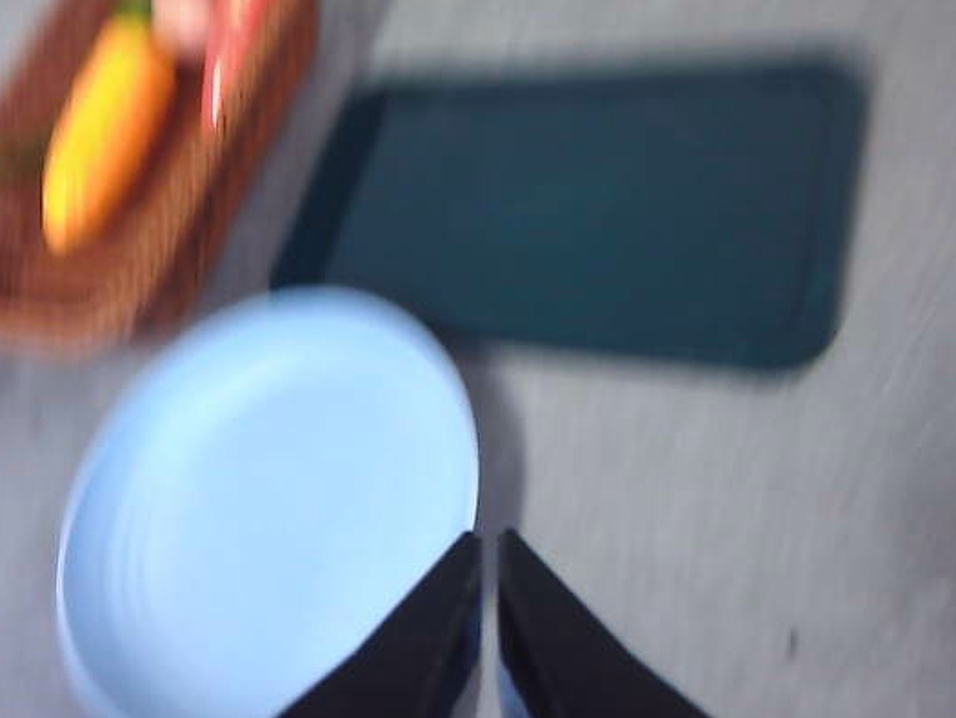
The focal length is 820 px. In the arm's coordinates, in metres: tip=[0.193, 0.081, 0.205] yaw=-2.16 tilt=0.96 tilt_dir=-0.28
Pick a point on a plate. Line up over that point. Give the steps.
Plate: at (273, 506)
Going straight down, the gripper lands at: (706, 706)
Gap right in the picture ≈ -0.175 m
Gap up in the picture ≈ 0.087 m
Picture right, in the arm's axes = (cos(yaw), sin(yaw)) = (cos(-2.16), sin(-2.16)) = (-0.556, -0.831)
Picture up, in the arm's axes = (-sin(yaw), cos(yaw)) = (0.831, -0.556)
Move = gap right × picture right + gap up × picture up = -0.175 × (-0.556, -0.831) + 0.087 × (0.831, -0.556) = (0.170, 0.097) m
Goal = tip + move = (0.193, 0.081) + (0.170, 0.097) = (0.363, 0.178) m
Distance to move = √(0.170² + 0.097²) = 0.196 m
Lined up before moving (within 0.02 m)? 0.196 ≥ 0.02, so no
